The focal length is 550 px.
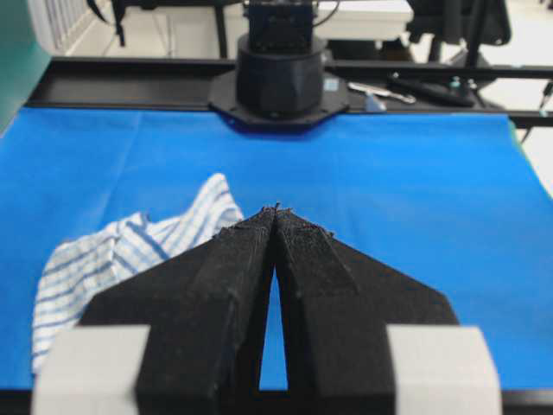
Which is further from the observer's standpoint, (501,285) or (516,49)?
(516,49)

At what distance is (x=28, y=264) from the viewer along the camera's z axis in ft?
0.367

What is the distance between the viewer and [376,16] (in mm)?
1388

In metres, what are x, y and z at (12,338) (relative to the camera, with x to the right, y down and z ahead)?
(-0.042, 0.022, 0.090)

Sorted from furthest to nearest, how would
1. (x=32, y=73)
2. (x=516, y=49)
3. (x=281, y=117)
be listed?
(x=516, y=49)
(x=32, y=73)
(x=281, y=117)

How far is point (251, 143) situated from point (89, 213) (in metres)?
0.236

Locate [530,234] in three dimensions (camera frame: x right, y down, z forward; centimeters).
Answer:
(28.5, 3.3, 59.1)

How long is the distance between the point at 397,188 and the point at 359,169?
5.7 centimetres

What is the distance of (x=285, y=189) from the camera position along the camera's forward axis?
0.652 meters

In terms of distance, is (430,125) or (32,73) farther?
(32,73)

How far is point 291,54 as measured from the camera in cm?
74.8

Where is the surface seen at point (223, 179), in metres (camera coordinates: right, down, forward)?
(-0.048, -0.027, 0.604)

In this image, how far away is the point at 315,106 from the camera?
79.1 centimetres

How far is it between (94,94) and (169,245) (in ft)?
1.480

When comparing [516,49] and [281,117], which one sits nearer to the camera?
[281,117]

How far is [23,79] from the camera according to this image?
843 millimetres

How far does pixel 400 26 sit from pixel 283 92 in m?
0.768

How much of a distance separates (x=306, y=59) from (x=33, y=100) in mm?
417

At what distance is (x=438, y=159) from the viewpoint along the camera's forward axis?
0.710 metres

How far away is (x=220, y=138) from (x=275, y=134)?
7.5cm

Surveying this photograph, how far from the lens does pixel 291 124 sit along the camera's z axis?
754 millimetres

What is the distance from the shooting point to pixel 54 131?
75.6cm

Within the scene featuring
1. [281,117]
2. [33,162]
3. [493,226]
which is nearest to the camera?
[493,226]
